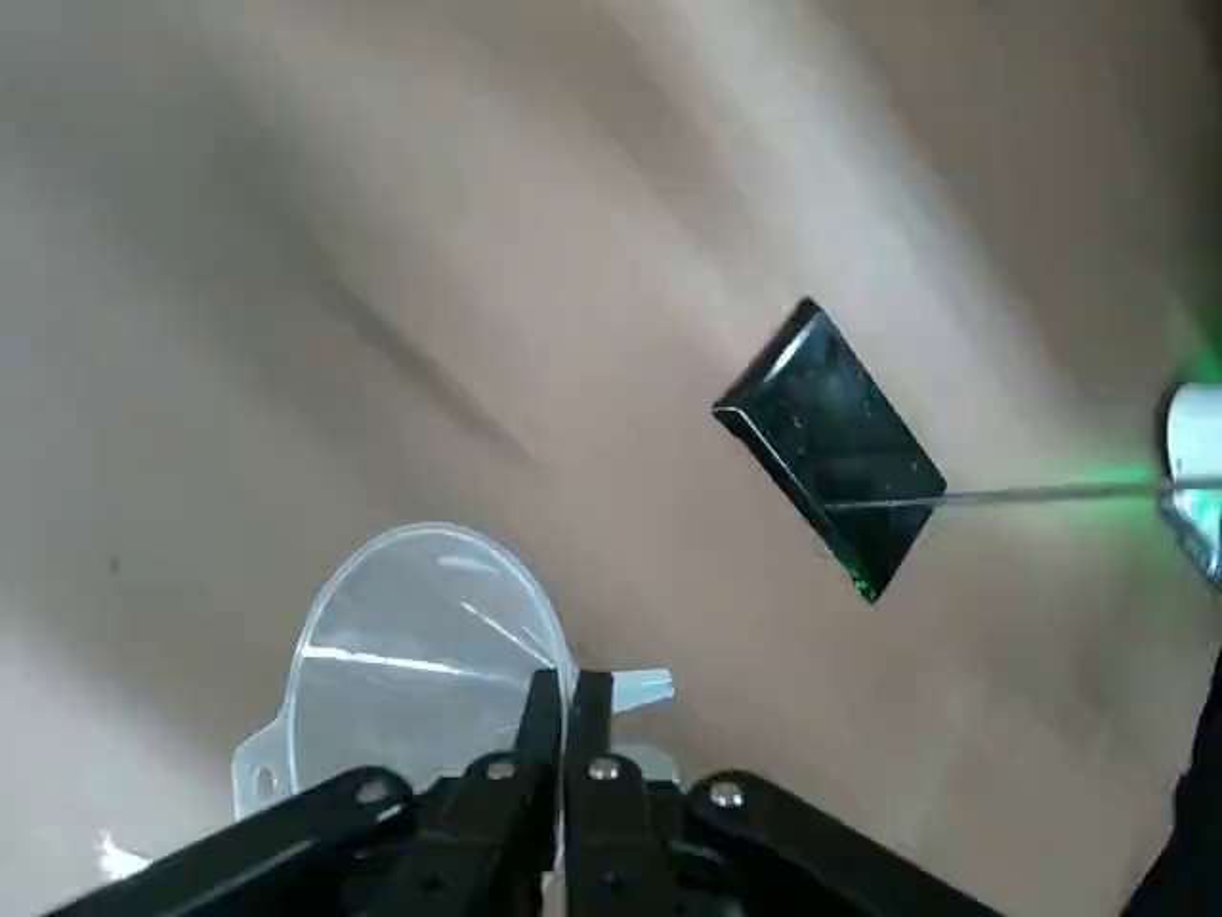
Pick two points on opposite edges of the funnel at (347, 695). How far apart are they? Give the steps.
Actual size: about 10.0 cm
Endpoints: (233, 762), (538, 586)
Size in the image = sqrt((538 - 233)^2 + (762 - 586)^2) = 352 px
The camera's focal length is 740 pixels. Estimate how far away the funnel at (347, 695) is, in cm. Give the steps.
Distance from the camera = focal length * actual size / size in the image = 740 * 10.0 / 352 = 21.0 cm
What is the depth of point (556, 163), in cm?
48.4
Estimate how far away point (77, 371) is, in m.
0.353
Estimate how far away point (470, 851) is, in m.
0.084
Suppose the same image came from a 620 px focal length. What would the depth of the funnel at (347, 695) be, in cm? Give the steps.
Distance from the camera = focal length * actual size / size in the image = 620 * 10.0 / 352 = 17.6 cm
